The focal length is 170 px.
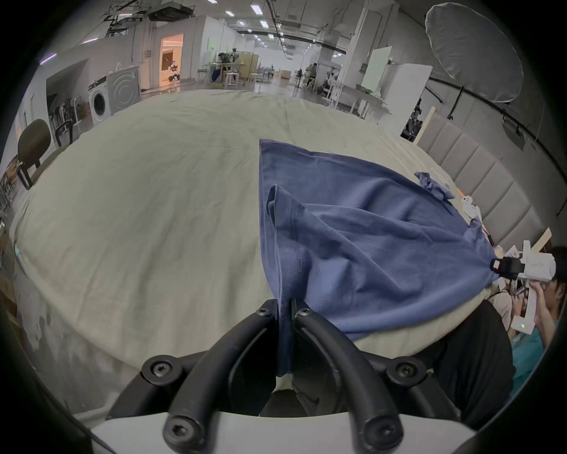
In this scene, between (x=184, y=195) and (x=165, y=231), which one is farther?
(x=184, y=195)

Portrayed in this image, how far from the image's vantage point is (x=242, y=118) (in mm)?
355

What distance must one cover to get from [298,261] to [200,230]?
0.311 ft

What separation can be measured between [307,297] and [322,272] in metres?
0.025

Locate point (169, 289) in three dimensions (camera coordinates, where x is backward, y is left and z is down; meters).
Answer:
(-0.108, 0.091, 0.049)

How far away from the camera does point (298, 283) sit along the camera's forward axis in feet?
0.384

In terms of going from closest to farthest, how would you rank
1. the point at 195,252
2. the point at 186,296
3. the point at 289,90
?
1. the point at 186,296
2. the point at 195,252
3. the point at 289,90

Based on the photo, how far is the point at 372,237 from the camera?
6.41 inches

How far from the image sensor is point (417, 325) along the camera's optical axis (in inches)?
4.83

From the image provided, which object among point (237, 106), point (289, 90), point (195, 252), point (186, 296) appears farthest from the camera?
point (289, 90)

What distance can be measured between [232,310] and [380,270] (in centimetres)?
12.8

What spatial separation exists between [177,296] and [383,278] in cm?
17.3

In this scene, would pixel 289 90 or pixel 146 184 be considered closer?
pixel 146 184

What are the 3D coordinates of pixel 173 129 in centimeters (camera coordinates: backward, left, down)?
(-27.1, 23.7, -21.0)

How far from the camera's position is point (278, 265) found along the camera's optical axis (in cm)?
12.6

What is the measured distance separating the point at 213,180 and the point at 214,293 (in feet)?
0.447

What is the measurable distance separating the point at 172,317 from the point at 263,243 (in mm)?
98

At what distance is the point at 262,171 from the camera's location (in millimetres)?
213

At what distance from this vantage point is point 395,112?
2114mm

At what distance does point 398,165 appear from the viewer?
1.342 ft

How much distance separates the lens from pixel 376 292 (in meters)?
0.127

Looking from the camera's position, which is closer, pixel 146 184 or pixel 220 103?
pixel 146 184

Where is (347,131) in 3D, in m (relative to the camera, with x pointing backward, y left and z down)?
(-0.482, -0.215, -0.326)
